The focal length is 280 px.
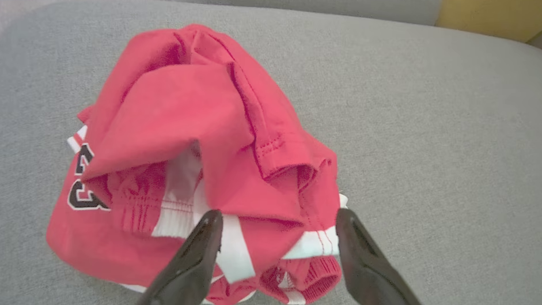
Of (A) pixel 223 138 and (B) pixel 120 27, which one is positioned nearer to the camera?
(A) pixel 223 138

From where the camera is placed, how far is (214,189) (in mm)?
140

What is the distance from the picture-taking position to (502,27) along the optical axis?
69.4 centimetres

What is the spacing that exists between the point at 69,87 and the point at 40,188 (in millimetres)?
108

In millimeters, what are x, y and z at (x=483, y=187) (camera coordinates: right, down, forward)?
(318, 52, 417)

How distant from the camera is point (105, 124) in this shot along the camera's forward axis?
164 mm

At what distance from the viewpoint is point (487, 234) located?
14.80 inches

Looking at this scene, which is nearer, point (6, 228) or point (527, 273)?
point (6, 228)

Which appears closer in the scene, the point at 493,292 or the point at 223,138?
the point at 223,138

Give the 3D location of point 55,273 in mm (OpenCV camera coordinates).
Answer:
(-166, 93, 215)

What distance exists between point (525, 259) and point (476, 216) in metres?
0.10

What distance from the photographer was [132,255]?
0.17 meters

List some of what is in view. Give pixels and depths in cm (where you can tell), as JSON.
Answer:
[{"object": "seat", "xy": [426, 109], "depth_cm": 44.9}, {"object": "clothing", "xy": [196, 166]}]

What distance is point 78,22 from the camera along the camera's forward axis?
33.6cm

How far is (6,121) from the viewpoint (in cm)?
26.8

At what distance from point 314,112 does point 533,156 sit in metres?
0.45

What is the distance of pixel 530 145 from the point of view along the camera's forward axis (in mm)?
514

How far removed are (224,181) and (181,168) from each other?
0.03 metres
